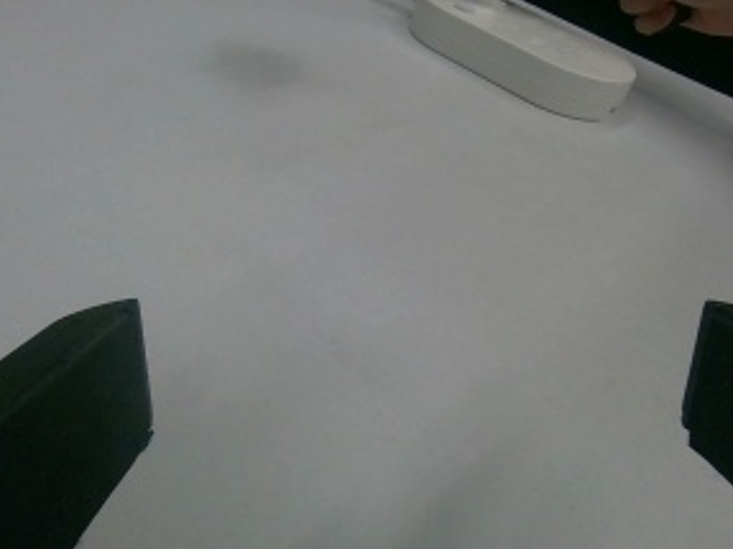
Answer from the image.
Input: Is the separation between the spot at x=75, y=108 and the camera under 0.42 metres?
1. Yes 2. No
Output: 1
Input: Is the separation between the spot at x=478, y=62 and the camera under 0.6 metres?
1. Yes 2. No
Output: 1
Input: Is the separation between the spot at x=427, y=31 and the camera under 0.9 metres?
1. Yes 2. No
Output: 1
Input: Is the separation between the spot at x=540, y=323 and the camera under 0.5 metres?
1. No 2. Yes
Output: 2
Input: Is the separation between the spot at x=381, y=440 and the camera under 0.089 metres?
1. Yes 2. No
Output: 2
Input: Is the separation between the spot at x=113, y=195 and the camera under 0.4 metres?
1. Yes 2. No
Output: 1
